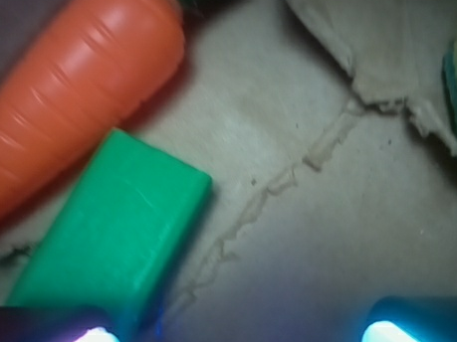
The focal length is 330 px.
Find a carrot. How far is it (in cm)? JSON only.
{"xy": [111, 48], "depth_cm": 7.4}
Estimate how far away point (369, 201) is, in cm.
9.4
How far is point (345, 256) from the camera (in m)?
0.093
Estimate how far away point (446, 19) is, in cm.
9.5
